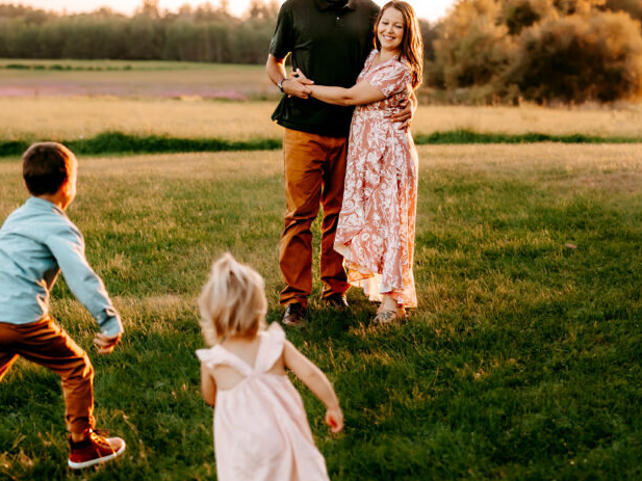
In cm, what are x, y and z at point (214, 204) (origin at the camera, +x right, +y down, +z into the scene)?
(-156, -53, 1084)

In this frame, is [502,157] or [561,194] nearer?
[561,194]

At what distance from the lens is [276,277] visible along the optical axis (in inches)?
294

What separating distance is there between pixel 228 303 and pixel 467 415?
2.21 m

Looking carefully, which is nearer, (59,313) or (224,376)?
(224,376)

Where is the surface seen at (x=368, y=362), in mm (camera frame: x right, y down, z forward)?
(341, 883, 5466)

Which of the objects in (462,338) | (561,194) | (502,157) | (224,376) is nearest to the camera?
(224,376)

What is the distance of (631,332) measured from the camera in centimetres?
597

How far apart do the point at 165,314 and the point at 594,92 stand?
4821cm

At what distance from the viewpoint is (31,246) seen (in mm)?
3706

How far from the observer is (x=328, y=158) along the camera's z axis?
21.2 feet

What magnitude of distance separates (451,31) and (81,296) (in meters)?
55.3

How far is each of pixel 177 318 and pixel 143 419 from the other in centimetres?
175

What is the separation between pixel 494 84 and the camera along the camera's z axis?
50646 mm

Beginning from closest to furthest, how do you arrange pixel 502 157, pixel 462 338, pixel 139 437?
1. pixel 139 437
2. pixel 462 338
3. pixel 502 157

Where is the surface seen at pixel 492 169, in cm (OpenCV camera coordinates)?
(288, -120, 1298)

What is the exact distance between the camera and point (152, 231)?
364 inches

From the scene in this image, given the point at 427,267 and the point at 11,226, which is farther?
the point at 427,267

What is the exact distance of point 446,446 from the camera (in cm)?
434

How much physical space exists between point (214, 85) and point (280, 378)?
165 feet

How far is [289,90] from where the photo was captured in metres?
6.20

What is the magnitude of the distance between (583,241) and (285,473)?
244 inches

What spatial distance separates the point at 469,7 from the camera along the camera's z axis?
55438 millimetres
